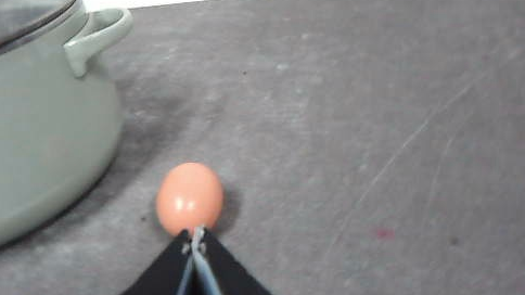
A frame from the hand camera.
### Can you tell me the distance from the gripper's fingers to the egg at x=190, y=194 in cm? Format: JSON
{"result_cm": 17.5}

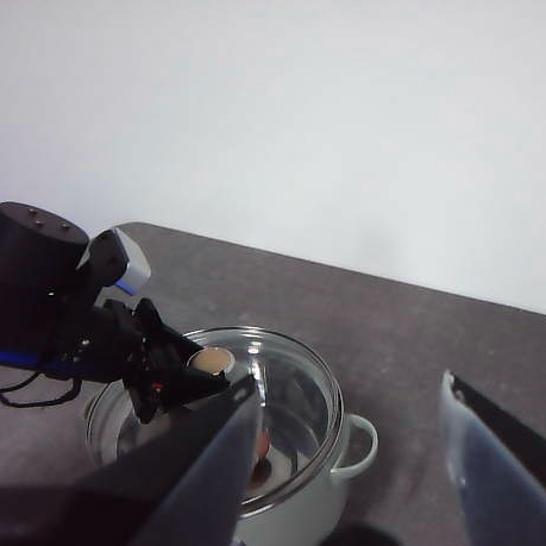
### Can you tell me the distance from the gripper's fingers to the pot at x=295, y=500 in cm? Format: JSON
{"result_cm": 37.0}

